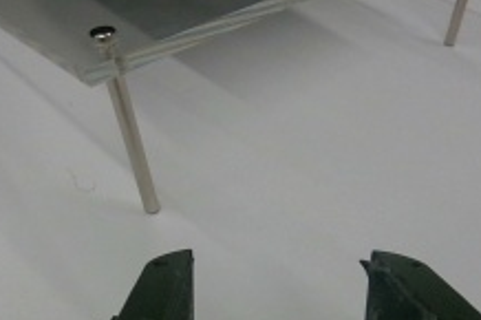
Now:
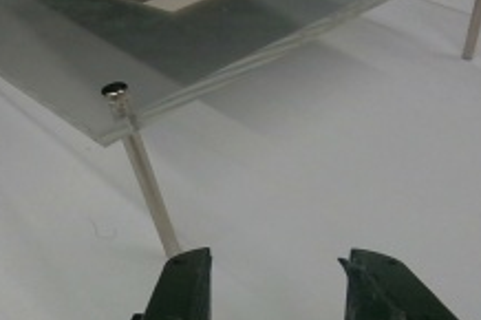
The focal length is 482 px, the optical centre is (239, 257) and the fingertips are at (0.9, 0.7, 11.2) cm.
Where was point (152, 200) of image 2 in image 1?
[134, 152]
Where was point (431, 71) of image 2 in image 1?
[414, 54]
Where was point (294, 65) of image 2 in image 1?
[276, 34]
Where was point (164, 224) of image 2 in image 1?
[145, 178]
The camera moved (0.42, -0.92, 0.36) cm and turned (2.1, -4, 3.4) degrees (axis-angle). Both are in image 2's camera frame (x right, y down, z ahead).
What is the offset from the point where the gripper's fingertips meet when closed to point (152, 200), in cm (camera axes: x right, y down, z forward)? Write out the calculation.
Same point in image 1: (134, 152)
Lens distortion: small
With the camera's turn undone = (134, 152) rotated by (-2.1, 4, -3.4) degrees = (164, 177)
Parallax in y = 177 - 200 = -23 px
Pixels from centre = 177 - 257 = -80 px
Depth = (focal length * move down - pixels from centre * move ahead) / parallax = (482 * (-0.92) - (-80) * 0.36) / (-23) = (-443.44 - (-28.8)) / (-23) = -414.64 / (-23) = 18.0 cm
Right of the camera = (x - centre x) * depth / focal length = (152 - 239) * 18.0 / 482 = -3.2 cm
Down from the camera = (y - centre y) * depth / focal length = (200 - 257) * 18.0 / 482 = -2.1 cm
Offset = (right, down, depth) - fingertips = (-3.2, -2.1, 18.0) - (0.9, 0.7, 11.2) = (-4.1, -2.8, 6.8) cm
Is that point where the fingertips would close? no
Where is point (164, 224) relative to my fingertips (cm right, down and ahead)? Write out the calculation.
Same point in image 1: (145, 178)
Lens distortion: small
With the camera's turn undone = (145, 178) rotated by (-2.1, 4, -3.4) degrees = (176, 201)
Parallax in y = 201 - 224 = -23 px
Pixels from centre = 201 - 257 = -56 px
Depth = (focal length * move down - pixels from centre * move ahead) / parallax = (482 * (-0.92) - (-56) * 0.36) / (-23) = (-443.44 - (-20.16)) / (-23) = -423.28 / (-23) = 18.4 cm
Right of the camera = (x - centre x) * depth / focal length = (164 - 239) * 18.4 / 482 = -2.9 cm
Down from the camera = (y - centre y) * depth / focal length = (224 - 257) * 18.4 / 482 = -1.3 cm
Offset = (right, down, depth) - fingertips = (-2.9, -1.3, 18.4) - (0.9, 0.7, 11.2) = (-3.8, -2.0, 7.2) cm
Is that point where the fingertips would close? no
